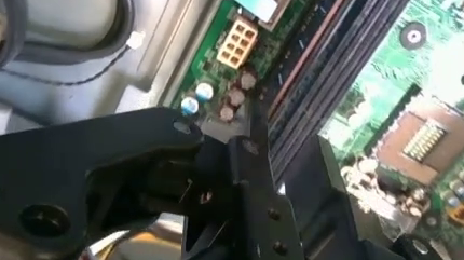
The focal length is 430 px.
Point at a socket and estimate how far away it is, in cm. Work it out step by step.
Pixel: (425, 136)
Opposite edges: (401, 172), (449, 109)
Apparent span = sqrt((449 - 401)**2 + (172 - 109)**2) = 79 px
Actual span ~ 3.9 cm
Distance from the camera = focal length * actual span / apparent span = 430 * 3.9 / 79 = 21.2 cm
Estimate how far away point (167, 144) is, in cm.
10.0
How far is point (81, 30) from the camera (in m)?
0.20
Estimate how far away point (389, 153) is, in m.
0.21
